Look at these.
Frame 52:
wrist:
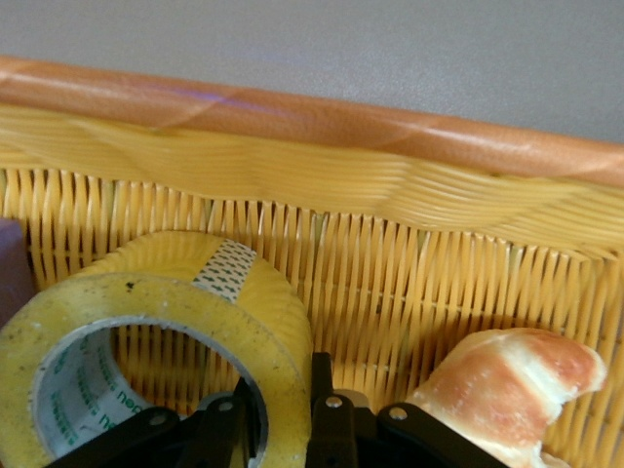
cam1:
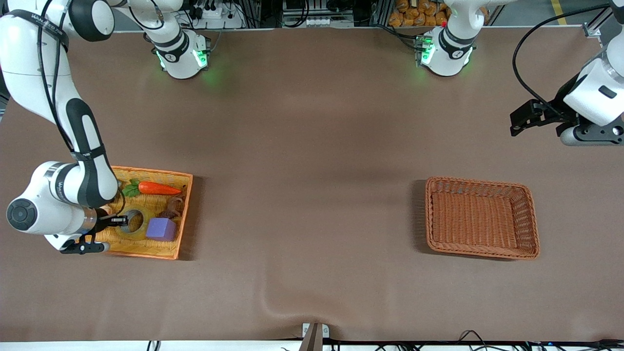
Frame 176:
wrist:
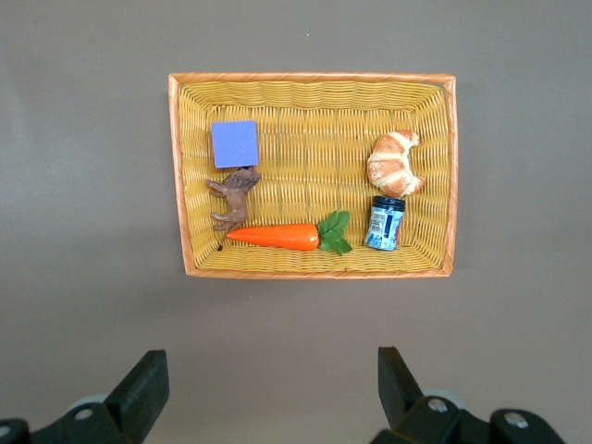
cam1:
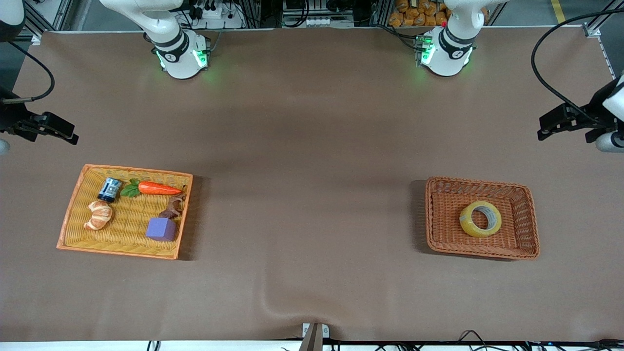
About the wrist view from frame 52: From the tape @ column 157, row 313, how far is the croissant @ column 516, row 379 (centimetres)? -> 13.0 cm
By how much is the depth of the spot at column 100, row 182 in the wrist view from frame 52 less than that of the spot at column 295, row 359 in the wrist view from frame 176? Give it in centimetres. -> 44.6 cm
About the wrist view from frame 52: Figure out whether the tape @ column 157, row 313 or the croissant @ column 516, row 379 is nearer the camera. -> The tape
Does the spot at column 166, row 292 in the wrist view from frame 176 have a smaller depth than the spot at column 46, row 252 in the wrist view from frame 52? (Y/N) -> N
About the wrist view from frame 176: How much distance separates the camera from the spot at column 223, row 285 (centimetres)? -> 58.5 cm
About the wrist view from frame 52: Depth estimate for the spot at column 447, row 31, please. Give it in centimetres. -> 14.3 cm
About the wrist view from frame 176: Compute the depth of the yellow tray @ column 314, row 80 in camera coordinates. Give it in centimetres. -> 48.4 cm
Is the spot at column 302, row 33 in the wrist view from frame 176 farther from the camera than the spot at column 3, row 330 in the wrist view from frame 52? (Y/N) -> Y
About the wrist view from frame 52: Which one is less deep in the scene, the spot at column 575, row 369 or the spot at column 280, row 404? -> The spot at column 280, row 404
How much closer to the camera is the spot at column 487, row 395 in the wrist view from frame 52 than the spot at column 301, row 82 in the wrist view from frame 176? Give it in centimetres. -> 34.5 cm
